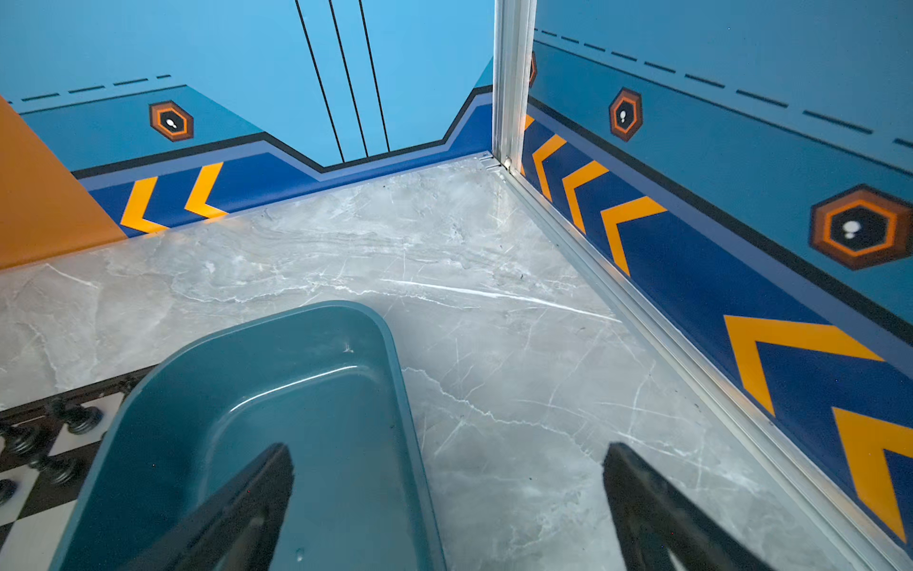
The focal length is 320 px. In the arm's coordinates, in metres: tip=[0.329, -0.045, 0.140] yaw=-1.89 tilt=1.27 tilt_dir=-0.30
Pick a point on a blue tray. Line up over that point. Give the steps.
Blue tray: pixel (296, 377)
Going straight down, the gripper lands at: (460, 543)
Offset right in the picture ≈ -0.127 m
Offset up in the picture ≈ 0.099 m
Picture right, in the arm's axes = (cos(yaw), sin(yaw)) = (cos(-1.89), sin(-1.89)) = (-0.314, -0.949)
Picture up, in the arm's axes = (-sin(yaw), cos(yaw)) = (0.949, -0.314)
Move = offset right * picture right + offset up * picture up = -0.127 * (-0.314, -0.949) + 0.099 * (0.949, -0.314) = (0.134, 0.089) m
Target = tip + move = (0.329, -0.045) + (0.134, 0.089) = (0.463, 0.044) m
Distance to move = sqrt(0.134^2 + 0.089^2) = 0.161 m
Lined up to begin with (within 0.02 m)? 0.161 >= 0.02, so no
